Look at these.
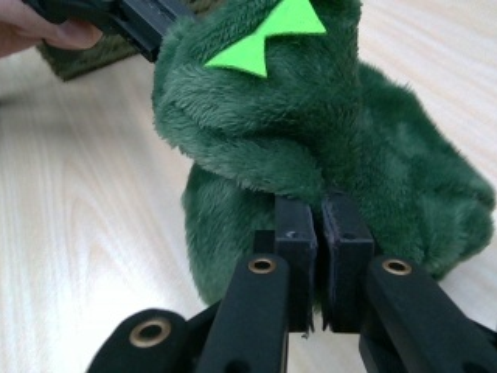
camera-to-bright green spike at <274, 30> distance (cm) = 8.5
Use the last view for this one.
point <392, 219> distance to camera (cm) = 10.3
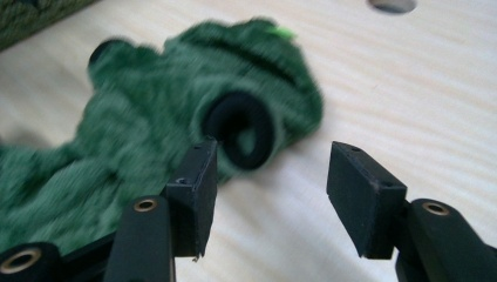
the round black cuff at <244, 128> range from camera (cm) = 14.8
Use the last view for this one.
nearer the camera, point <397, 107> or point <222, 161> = point <222, 161>
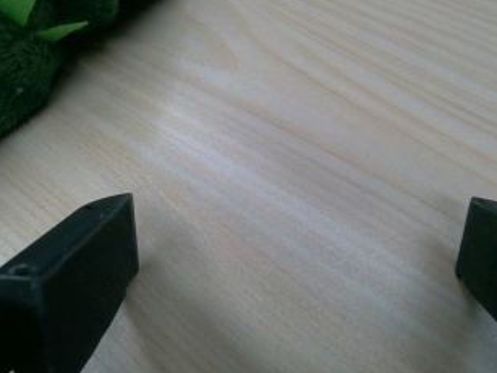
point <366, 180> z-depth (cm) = 11.1
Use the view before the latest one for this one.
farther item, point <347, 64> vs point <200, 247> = point <347, 64>
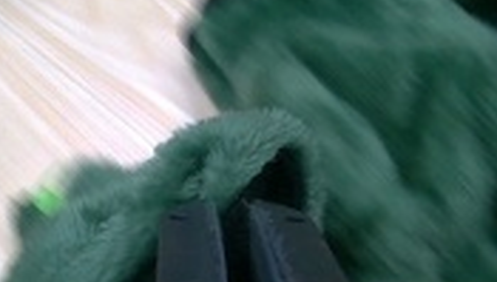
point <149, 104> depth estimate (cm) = 23.4
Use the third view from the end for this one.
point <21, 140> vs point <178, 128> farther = point <21, 140>
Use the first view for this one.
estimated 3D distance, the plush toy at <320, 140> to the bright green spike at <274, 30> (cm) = 3.2
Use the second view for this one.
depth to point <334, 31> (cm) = 25.1
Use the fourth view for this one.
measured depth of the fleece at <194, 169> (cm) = 11.5
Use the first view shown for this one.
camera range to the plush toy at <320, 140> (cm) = 9.5
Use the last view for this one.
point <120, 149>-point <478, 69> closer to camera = point <478, 69>
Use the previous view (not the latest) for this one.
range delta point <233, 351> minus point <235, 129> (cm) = -3.1
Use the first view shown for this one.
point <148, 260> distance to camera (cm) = 18.8
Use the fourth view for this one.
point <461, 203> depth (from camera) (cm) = 15.8
